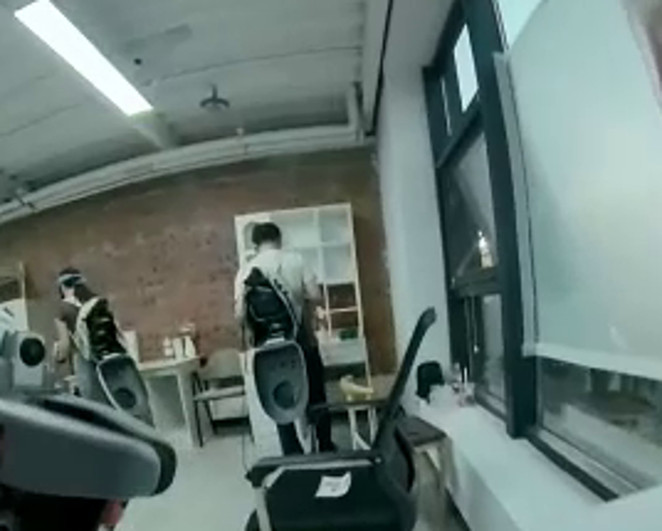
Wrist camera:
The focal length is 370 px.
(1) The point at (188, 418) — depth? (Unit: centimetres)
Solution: Estimated at 288.6 cm.
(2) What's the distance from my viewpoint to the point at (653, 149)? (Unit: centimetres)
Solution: Maybe 72.1 cm.
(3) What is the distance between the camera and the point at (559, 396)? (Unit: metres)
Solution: 1.212 m or so.
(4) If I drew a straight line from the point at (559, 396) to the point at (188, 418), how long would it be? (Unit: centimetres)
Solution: It's about 284.2 cm.
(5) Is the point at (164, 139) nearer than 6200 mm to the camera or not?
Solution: yes
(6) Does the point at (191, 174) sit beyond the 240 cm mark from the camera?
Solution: yes
